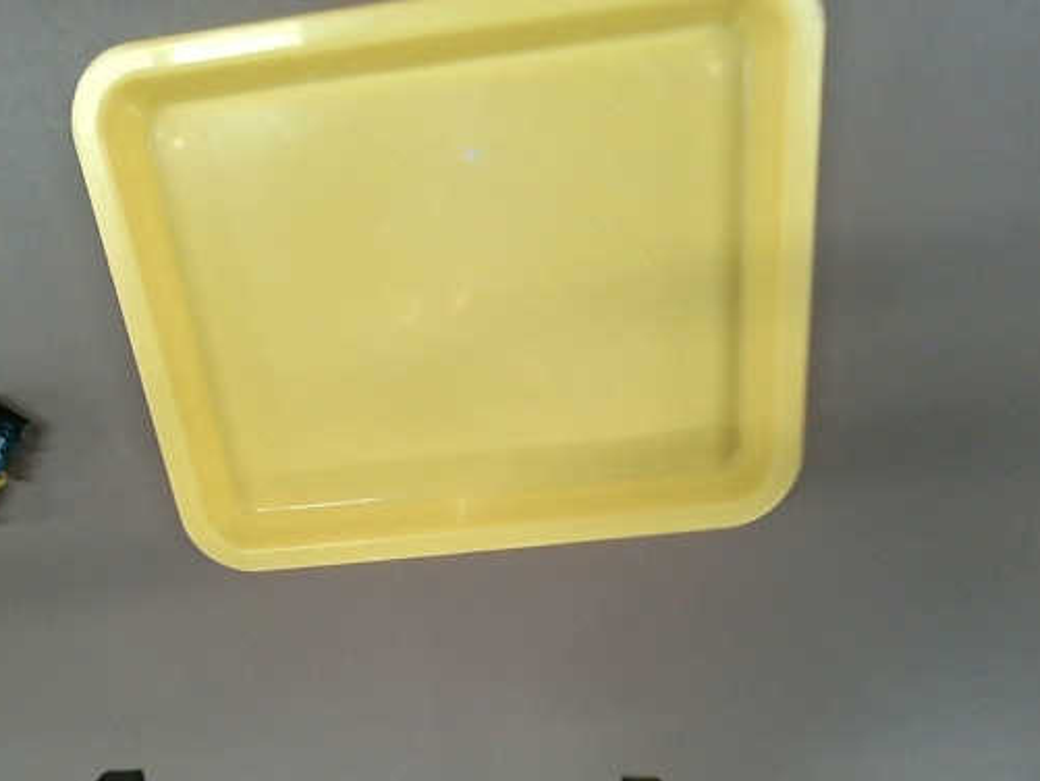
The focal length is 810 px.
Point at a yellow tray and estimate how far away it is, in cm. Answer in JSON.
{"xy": [461, 260], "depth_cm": 40.5}
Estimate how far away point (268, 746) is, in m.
0.540
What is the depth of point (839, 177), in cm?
38.2
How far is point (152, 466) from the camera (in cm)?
46.1
